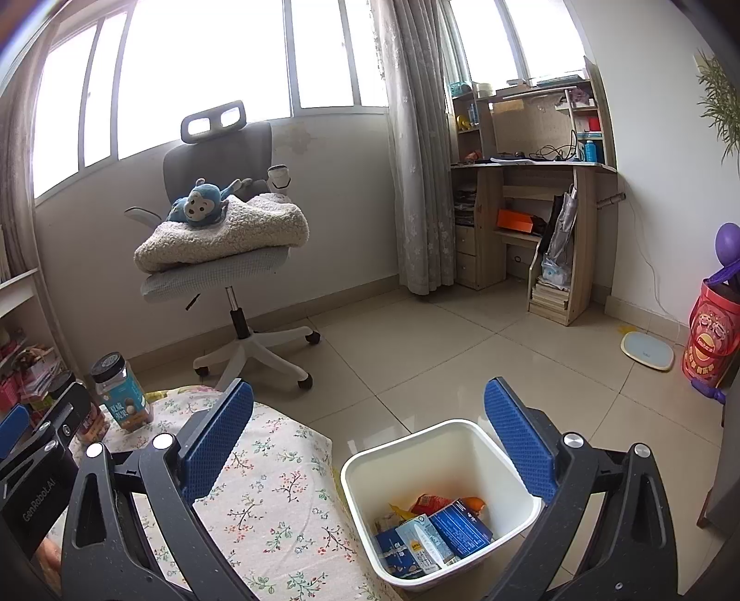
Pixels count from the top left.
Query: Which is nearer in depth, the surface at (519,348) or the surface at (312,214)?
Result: surface at (519,348)
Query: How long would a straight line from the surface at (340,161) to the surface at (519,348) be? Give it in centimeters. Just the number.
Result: 124.7
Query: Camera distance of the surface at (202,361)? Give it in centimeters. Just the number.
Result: 104.3
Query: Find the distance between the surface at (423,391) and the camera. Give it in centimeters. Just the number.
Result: 88.1
